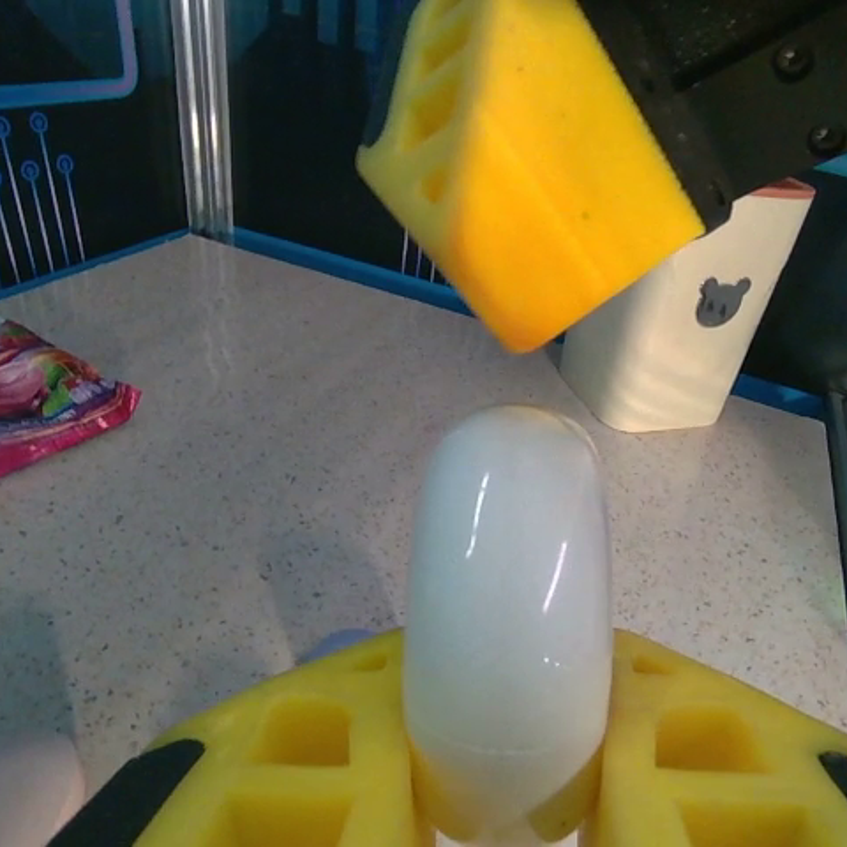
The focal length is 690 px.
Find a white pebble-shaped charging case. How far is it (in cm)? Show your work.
Position in the image: (503, 583)
Edges: (406, 626), (611, 626)
Size in the image = 611 - 406 = 205 px
True size ≈ 1.9 cm
Distance = focal length * true size / size in the image = 690 * 1.9 / 205 = 6.4 cm
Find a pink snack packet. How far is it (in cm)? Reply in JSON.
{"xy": [14, 397], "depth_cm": 42.9}
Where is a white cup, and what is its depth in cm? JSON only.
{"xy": [683, 336], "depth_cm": 51.8}
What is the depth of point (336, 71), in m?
0.711
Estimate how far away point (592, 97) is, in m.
0.095
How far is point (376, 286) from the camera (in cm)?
77.7
